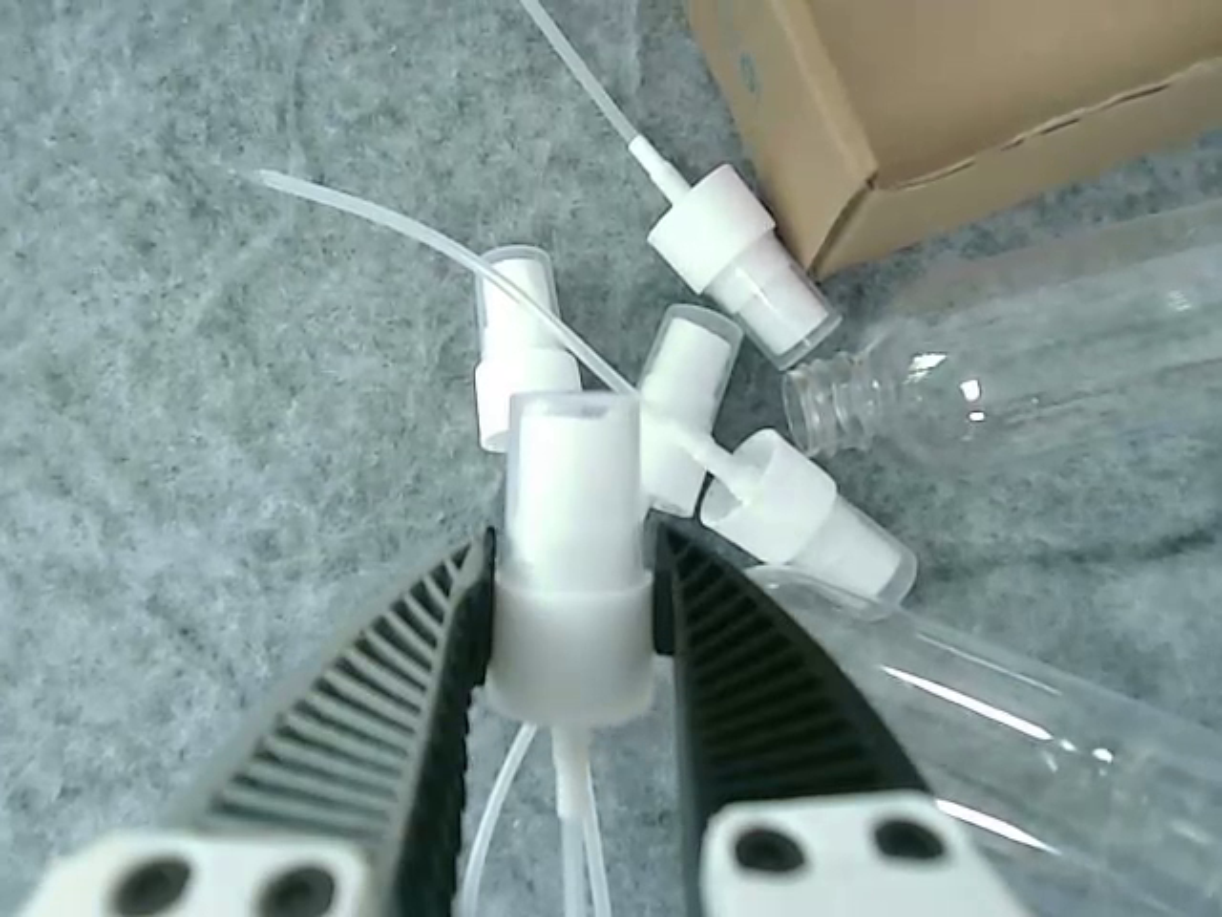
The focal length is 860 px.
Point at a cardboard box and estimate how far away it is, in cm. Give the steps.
Pixel: (917, 115)
Edges: (741, 139), (1188, 139)
Size in pixels = 1188 - 741 = 447 px
True size ≈ 9.1 cm
Distance = focal length · true size / size in pixels = 860 · 9.1 / 447 = 17.5 cm
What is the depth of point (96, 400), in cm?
18.9
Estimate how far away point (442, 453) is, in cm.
18.2
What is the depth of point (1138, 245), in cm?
17.6
